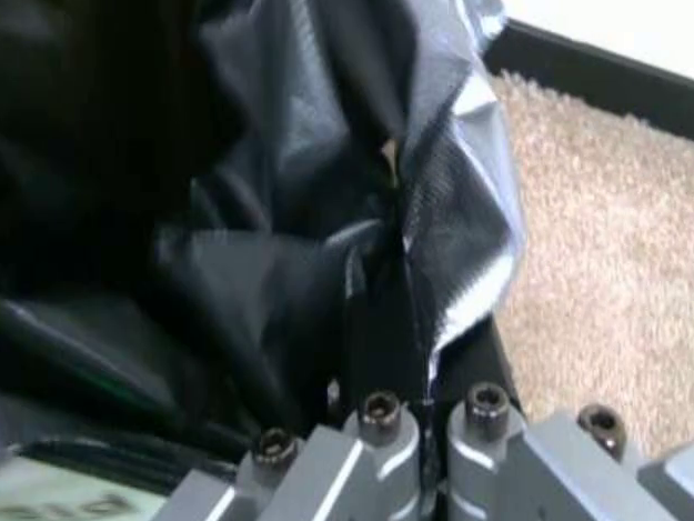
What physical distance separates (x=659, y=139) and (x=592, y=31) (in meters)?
0.11

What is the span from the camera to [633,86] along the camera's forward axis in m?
0.50

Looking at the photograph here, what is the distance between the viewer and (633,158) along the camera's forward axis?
1.643 feet

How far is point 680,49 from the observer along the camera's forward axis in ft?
1.53

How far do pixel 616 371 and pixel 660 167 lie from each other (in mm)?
184

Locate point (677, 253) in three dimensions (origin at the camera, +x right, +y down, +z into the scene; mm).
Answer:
(293, -4, 461)

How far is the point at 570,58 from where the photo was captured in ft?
1.64

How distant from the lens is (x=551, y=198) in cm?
47.4

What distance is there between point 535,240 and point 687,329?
13.3cm

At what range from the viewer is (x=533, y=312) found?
42.5 centimetres

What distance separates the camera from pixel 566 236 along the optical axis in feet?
1.51

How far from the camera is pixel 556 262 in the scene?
17.64 inches

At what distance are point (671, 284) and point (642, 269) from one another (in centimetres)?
2.5

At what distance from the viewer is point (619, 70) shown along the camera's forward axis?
496 mm

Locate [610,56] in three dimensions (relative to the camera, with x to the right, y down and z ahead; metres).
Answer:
(0.249, -0.145, 0.490)

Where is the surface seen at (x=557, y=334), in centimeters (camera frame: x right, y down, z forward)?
(16.7, 4.4, 42.0)
